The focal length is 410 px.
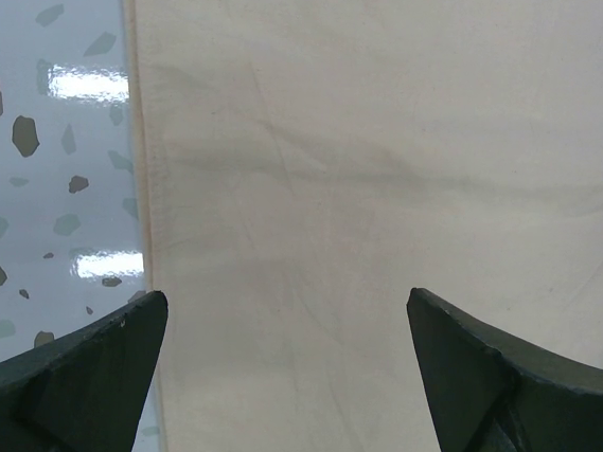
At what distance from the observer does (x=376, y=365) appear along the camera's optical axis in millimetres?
285

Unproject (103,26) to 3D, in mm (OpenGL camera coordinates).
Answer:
(-103, 103, -215)

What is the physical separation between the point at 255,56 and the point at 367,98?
0.070m

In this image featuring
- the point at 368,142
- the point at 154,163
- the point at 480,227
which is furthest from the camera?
the point at 480,227

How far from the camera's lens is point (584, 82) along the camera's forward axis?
280 mm

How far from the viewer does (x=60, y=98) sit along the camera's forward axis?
21.7cm

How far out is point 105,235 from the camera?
233 mm

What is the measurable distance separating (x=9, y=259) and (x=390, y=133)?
0.230m

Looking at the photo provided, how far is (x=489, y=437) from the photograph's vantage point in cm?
8.5

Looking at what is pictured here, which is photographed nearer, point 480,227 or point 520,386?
point 520,386

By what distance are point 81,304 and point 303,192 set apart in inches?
5.67

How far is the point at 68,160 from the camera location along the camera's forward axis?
0.731ft

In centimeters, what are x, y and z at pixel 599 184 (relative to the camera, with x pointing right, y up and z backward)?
(22.1, 3.1, -29.8)

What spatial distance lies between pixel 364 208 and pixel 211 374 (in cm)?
14.2

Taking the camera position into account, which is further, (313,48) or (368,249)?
(368,249)

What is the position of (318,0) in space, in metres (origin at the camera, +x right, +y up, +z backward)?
(0.010, 0.128, -0.234)

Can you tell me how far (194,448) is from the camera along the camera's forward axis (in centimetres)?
26.7

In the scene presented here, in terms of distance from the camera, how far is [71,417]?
3.43 inches

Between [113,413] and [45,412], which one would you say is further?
[113,413]

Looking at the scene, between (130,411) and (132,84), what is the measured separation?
6.75 inches

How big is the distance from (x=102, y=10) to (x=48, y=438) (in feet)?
0.688

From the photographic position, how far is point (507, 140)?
275mm

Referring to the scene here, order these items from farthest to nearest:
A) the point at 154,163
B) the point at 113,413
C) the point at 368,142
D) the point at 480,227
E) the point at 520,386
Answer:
the point at 480,227
the point at 368,142
the point at 154,163
the point at 113,413
the point at 520,386
